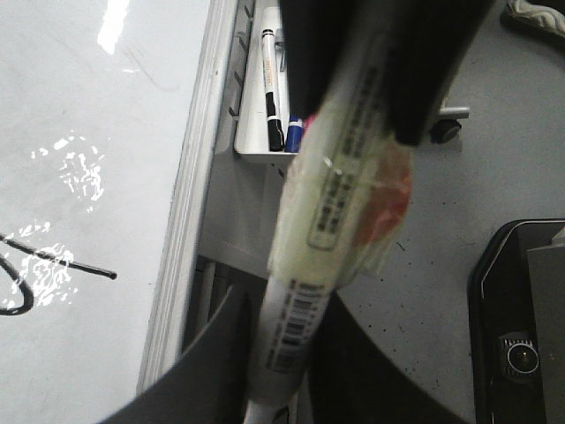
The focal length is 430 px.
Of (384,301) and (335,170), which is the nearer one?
(335,170)

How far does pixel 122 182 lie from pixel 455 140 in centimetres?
100.4

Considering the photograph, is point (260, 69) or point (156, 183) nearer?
point (156, 183)

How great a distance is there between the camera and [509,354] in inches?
29.95

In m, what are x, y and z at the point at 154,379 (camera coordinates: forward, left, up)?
(0.241, 0.070, -0.101)

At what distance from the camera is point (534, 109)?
107.3cm

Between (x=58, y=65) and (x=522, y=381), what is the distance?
33.16 inches

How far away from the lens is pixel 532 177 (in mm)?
1021

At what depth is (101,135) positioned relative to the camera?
251 mm

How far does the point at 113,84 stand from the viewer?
26.0cm

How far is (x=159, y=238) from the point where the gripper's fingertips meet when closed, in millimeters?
160

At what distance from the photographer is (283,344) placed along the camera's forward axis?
0.315ft

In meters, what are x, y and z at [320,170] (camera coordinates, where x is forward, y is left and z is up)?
(0.085, -0.007, 0.005)

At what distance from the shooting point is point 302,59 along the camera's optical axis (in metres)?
0.079

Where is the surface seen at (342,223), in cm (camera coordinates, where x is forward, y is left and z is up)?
(8.8, -1.2, -0.6)

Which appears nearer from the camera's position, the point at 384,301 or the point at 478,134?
the point at 384,301

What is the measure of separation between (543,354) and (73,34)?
31.78 inches

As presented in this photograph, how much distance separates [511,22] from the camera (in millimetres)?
1156

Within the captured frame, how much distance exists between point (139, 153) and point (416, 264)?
0.884 metres

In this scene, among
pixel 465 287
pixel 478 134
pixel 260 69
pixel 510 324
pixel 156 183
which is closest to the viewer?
pixel 156 183

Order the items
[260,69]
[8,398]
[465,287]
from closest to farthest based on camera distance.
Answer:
[8,398] → [260,69] → [465,287]

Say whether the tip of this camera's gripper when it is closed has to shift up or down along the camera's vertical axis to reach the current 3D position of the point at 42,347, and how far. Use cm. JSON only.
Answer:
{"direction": "down", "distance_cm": 4.3}

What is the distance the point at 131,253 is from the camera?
0.249 m

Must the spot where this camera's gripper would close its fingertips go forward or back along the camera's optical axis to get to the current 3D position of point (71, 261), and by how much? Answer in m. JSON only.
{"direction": "forward", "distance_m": 0.115}

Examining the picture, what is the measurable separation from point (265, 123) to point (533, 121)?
88.1 cm

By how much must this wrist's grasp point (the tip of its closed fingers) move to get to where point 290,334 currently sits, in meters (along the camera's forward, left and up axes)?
(-0.021, -0.002, 0.002)
